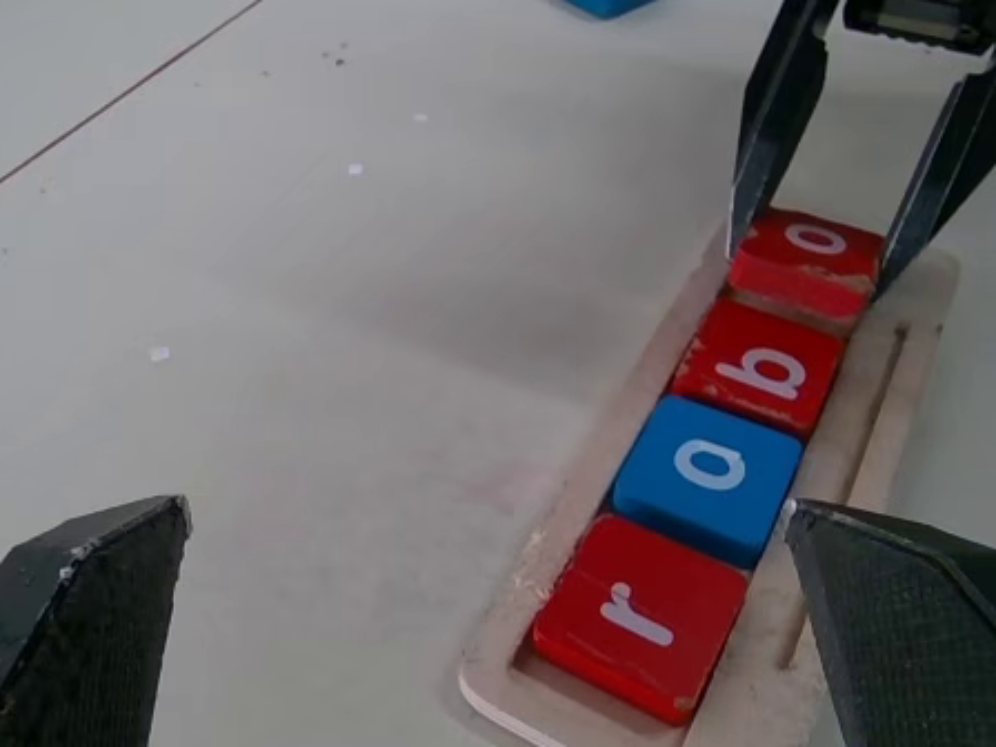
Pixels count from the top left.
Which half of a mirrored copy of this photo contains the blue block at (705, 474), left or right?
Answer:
left
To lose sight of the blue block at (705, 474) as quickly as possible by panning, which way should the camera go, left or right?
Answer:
left
